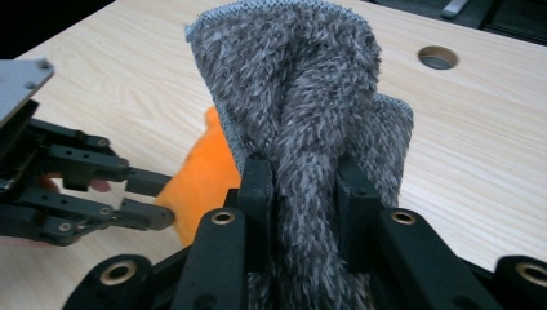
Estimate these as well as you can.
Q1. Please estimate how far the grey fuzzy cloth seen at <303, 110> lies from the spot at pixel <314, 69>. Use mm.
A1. 16 millimetres

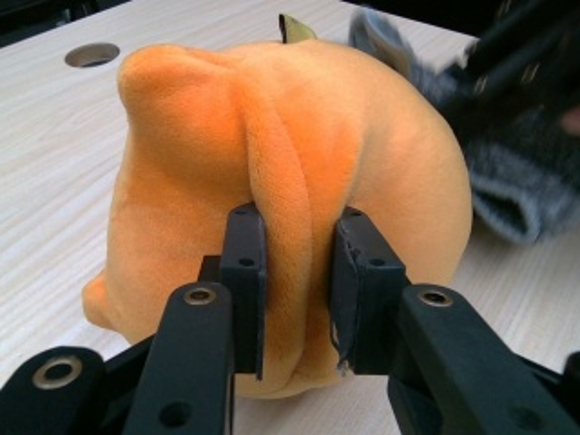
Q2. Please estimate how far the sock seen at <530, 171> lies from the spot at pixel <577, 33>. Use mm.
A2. 72 millimetres

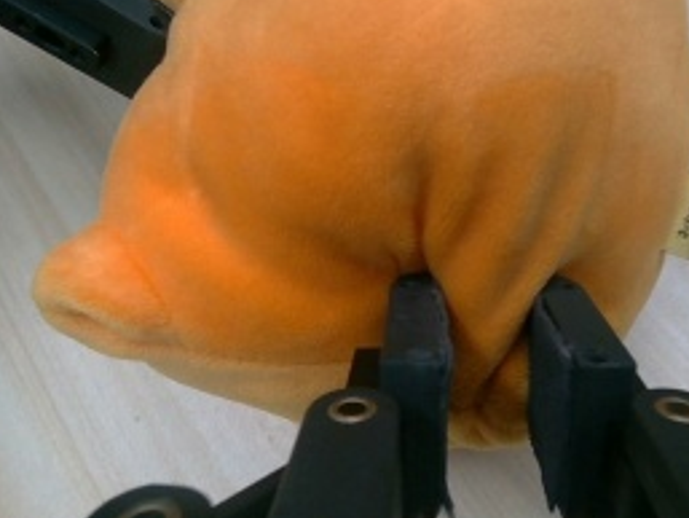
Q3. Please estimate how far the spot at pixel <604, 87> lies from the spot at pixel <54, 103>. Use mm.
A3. 202 millimetres

